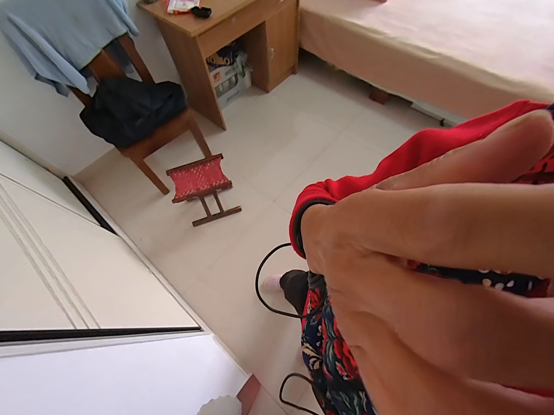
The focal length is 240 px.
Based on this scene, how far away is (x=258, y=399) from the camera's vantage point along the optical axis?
1035mm

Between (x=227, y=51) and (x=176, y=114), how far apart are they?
59.3cm

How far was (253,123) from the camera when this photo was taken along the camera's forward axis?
2182mm

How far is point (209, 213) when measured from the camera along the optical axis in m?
1.50

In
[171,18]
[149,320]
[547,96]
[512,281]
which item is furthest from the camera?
[547,96]

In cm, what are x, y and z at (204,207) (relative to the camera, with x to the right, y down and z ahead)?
(-45.2, 0.0, 147.7)

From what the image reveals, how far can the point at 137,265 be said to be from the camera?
115.7cm

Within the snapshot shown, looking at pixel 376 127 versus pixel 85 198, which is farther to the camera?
pixel 376 127

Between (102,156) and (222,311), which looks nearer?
(222,311)

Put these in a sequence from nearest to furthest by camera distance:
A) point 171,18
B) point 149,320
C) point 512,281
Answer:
point 512,281 < point 149,320 < point 171,18

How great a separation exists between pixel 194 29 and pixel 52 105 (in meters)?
0.89

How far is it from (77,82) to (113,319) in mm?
1208

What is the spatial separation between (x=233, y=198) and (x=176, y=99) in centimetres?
64.5

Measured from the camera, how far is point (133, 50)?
1346 millimetres

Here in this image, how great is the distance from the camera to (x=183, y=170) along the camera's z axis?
1314 mm

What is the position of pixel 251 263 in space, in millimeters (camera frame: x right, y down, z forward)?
(-166, 361, 1539)

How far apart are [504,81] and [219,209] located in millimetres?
1903

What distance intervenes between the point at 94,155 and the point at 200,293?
3.732 ft

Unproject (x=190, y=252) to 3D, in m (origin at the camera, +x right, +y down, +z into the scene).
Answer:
(-0.519, 0.271, 1.429)

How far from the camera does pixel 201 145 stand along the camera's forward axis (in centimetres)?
157.4

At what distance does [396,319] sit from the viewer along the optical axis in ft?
0.27

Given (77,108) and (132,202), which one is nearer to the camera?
(77,108)

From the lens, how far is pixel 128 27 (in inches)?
49.81
